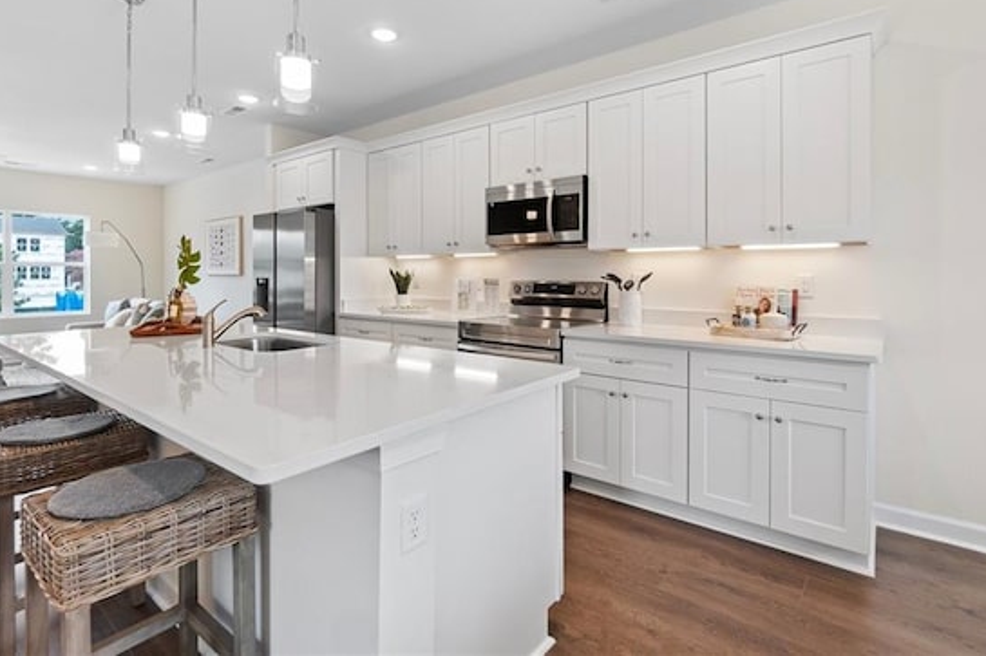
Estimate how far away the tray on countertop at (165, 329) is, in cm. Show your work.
Endpoints: (129, 330), (202, 326)
Actual size ≈ 37.3 cm
Apparent size = √((202 − 129)² + (330 − 326)²) = 73 px
Focal length ≈ 510 px
Depth = focal length × actual size ÷ apparent size = 510 × 37.3 ÷ 73 = 260.6 cm
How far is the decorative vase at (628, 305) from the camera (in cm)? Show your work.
Endpoints: (630, 289), (630, 327)
Actual size ≈ 23.3 cm
Apparent size = 327 − 289 = 38 px
Depth = focal length × actual size ÷ apparent size = 510 × 23.3 ÷ 38 = 312.7 cm
